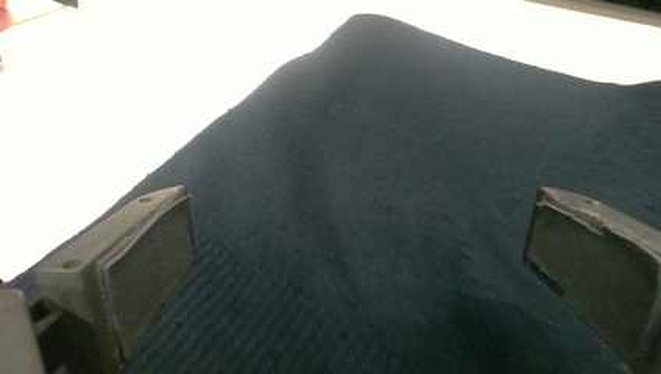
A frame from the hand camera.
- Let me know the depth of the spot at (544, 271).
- 3.4 in.
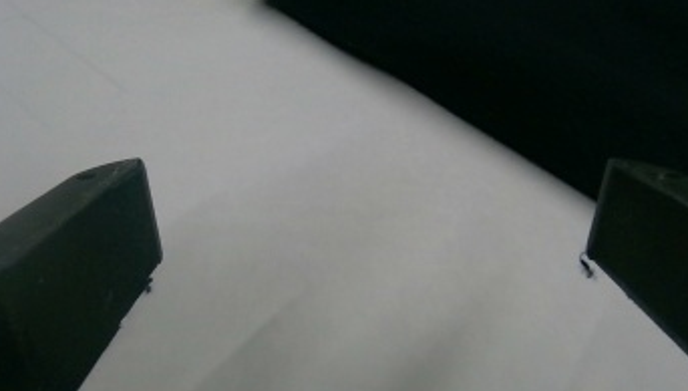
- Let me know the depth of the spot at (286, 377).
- 4.6 in.
